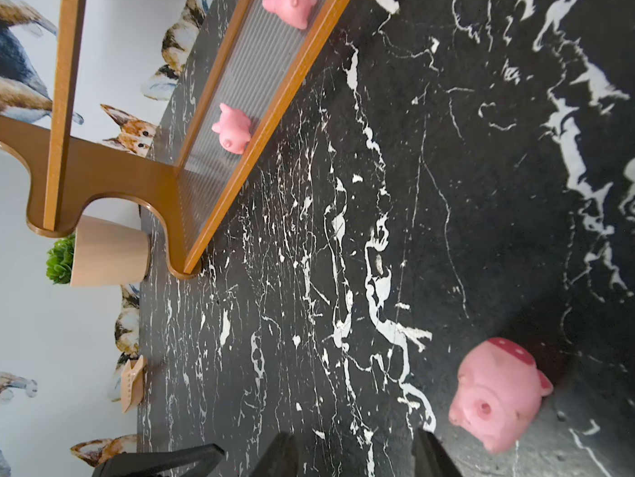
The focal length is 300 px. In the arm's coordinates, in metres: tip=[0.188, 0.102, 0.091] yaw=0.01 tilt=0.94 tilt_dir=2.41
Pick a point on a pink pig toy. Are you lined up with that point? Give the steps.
Pink pig toy: pixel (502, 391)
Going straight down, the gripper lands at: (448, 408)
Error right in the image: about 0.024 m
Error up in the image: about 0.011 m
Image right, in the arm's axes = (cos(yaw), sin(yaw)) = (cos(0.01), sin(0.01)) = (1.000, 0.010)
Image up, in the arm's axes = (-sin(yaw), cos(yaw)) = (-0.010, 1.000)
Move = error right * image right + error up * image up = 0.024 * (1.000, 0.010) + 0.011 * (-0.010, 1.000) = (0.024, 0.011) m
Goal = tip + move = (0.188, 0.102) + (0.024, 0.011) = (0.212, 0.113) m
Length of the move = sqrt(0.024^2 + 0.011^2) = 0.026 m
Lined up (within 0.02 m)? 0.026 >= 0.02, so no
